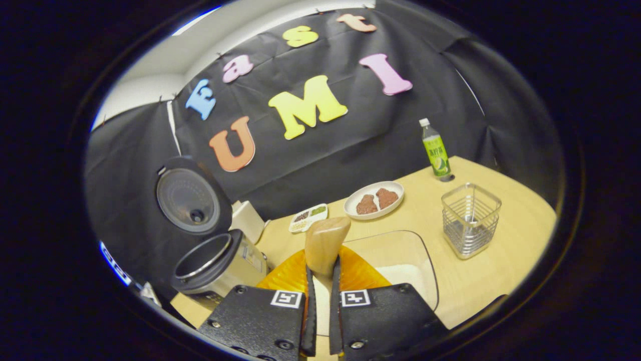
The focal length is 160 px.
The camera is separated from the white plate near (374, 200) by 51.3 cm.
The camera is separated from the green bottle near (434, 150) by 37.3 cm.
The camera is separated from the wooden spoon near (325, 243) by 8.9 cm.
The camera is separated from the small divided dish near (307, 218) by 58.9 cm.
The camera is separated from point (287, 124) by 74.0 cm.
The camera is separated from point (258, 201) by 84.6 cm.
